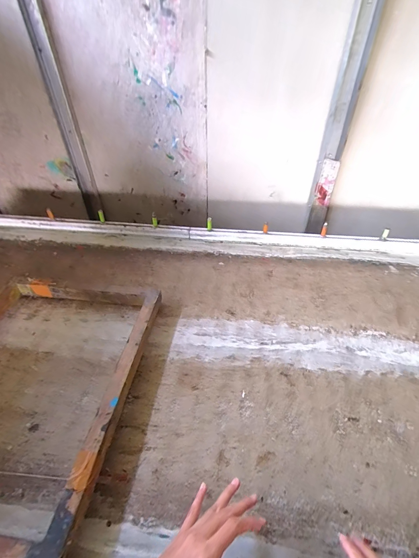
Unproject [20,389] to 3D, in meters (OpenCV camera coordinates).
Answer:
(-0.381, 0.222, 0.561)

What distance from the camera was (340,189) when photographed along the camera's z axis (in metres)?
1.188

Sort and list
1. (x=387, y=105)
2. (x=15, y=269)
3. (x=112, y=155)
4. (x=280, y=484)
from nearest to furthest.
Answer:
(x=280, y=484), (x=15, y=269), (x=387, y=105), (x=112, y=155)

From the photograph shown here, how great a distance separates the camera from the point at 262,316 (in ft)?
2.293

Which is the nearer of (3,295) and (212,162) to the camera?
(3,295)

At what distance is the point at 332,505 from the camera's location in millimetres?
412

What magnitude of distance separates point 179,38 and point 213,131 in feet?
1.008

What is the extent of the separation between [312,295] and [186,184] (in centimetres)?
79.8

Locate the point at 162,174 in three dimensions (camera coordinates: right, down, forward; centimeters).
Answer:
(-21.0, -47.0, 125.1)

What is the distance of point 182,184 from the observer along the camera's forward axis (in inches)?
49.84

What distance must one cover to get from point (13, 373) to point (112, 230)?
53.4 cm

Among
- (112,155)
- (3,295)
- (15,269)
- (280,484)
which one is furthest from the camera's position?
(112,155)

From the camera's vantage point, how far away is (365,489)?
426 millimetres

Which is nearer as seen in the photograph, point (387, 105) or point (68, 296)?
point (68, 296)

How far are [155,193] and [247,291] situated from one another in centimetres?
79.8

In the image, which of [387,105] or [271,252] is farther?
[387,105]

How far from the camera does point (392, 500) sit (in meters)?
0.415

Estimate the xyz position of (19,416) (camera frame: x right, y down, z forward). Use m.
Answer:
(-0.366, 0.265, 0.535)

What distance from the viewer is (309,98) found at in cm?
101.1

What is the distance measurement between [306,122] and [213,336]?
36.10 inches

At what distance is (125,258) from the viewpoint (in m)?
0.872

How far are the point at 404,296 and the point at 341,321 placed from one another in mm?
213

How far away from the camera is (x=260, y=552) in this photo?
1.232ft
